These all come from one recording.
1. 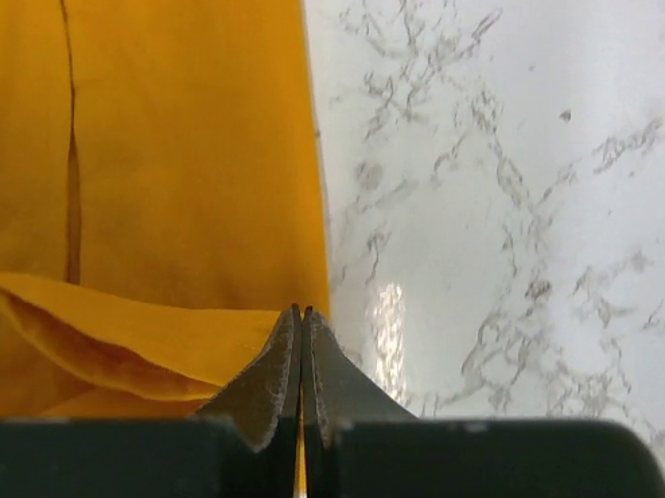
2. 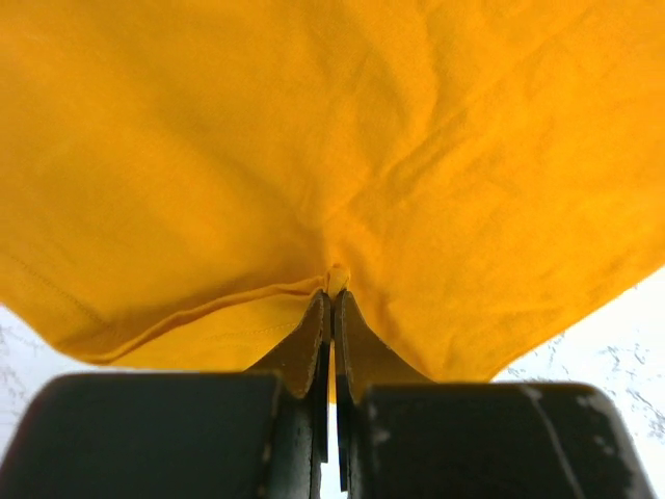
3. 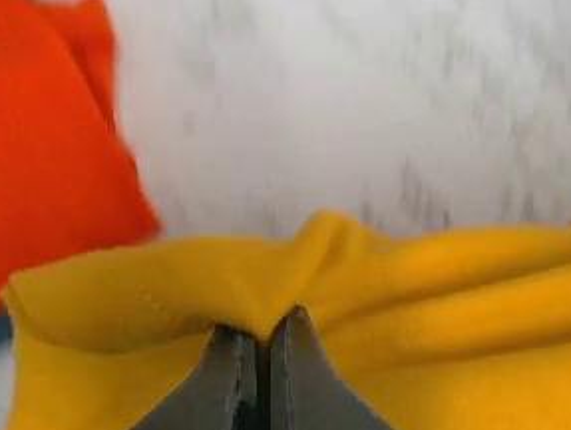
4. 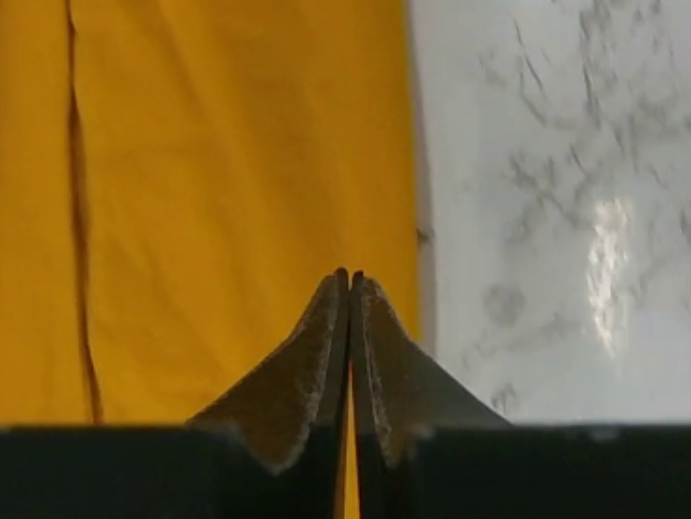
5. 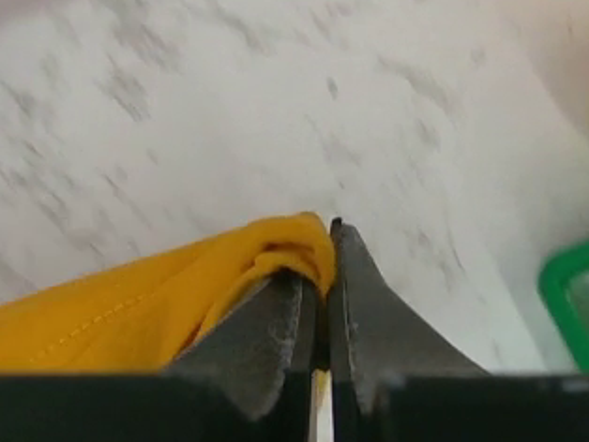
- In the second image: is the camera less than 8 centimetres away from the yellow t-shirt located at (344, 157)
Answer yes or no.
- No
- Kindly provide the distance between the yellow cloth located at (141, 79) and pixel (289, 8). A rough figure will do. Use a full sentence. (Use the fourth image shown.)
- Going straight from the yellow cloth located at (141, 79) to pixel (289, 8) covers 5 centimetres.
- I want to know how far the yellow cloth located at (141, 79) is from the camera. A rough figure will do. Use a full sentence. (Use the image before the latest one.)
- The yellow cloth located at (141, 79) appears at a camera distance of 22 centimetres.
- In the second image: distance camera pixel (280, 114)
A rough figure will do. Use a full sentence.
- Pixel (280, 114) sits 14 centimetres from the camera.
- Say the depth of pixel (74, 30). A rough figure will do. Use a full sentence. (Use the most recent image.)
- The picture puts pixel (74, 30) at a depth of 59 centimetres.
